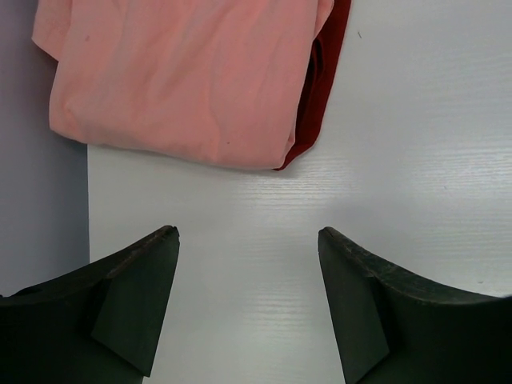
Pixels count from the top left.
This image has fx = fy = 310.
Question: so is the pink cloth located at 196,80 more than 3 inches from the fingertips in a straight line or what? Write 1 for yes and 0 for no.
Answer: 1

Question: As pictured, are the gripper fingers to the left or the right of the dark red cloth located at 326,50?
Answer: Left

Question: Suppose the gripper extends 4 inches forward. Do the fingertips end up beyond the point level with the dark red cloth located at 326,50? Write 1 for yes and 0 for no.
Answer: 0

